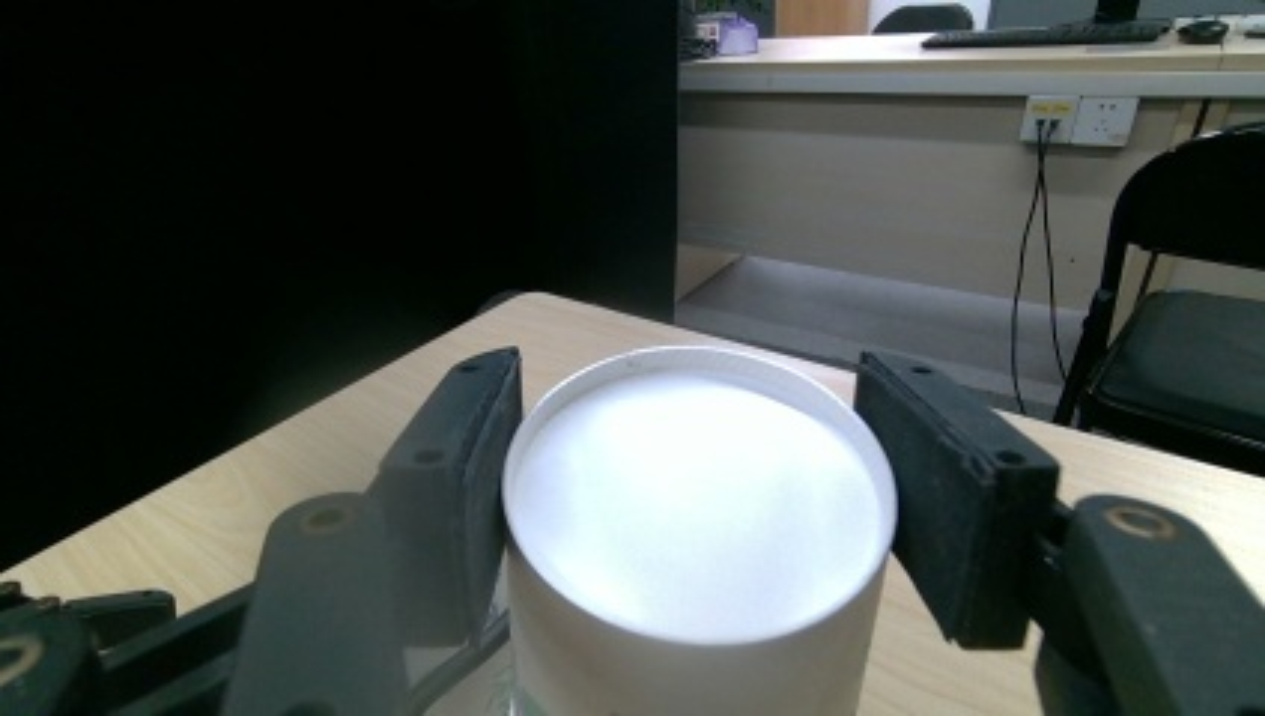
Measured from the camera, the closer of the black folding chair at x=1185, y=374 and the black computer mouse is the black folding chair.
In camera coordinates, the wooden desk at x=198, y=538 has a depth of 16.2 in.
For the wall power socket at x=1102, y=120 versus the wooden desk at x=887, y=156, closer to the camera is the wall power socket.
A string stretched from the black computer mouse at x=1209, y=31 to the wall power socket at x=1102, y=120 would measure 11.7 in.
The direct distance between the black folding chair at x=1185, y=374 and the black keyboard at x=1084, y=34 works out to 30.6 in.
